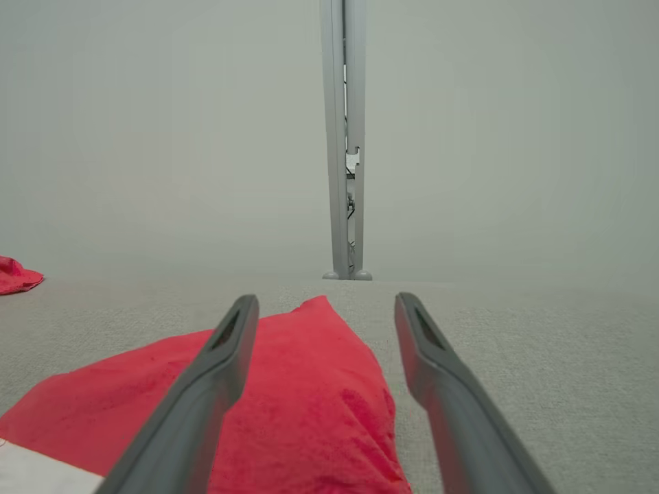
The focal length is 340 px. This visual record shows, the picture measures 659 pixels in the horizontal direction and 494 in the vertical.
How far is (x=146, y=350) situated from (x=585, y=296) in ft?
1.520

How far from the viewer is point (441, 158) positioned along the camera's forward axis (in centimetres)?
61.4

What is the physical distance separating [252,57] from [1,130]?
58.1 cm

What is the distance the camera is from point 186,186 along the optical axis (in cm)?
68.1

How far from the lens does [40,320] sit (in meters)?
0.361

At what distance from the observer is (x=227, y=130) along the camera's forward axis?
62.8 cm

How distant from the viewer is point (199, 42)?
1.884 ft

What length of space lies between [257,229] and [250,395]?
21.64 inches

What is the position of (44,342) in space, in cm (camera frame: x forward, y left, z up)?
(32.1, 28.3, -9.5)

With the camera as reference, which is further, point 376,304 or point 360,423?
point 376,304

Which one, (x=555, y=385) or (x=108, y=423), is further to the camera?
(x=555, y=385)

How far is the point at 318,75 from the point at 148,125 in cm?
34.4

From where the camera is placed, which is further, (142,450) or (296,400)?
(296,400)

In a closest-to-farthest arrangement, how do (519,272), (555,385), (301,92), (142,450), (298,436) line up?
(142,450), (298,436), (555,385), (301,92), (519,272)

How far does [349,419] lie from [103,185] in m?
0.759

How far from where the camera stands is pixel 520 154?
0.594 m

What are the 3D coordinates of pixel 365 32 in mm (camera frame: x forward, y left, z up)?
(548, -58, 351)

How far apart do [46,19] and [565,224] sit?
1031 millimetres

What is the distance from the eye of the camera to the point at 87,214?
0.731m

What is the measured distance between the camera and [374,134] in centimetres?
61.2

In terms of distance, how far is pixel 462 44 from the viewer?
1.770ft

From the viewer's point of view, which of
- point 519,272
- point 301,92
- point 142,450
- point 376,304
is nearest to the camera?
point 142,450

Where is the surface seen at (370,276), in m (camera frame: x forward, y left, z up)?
(0.729, -0.086, -0.065)
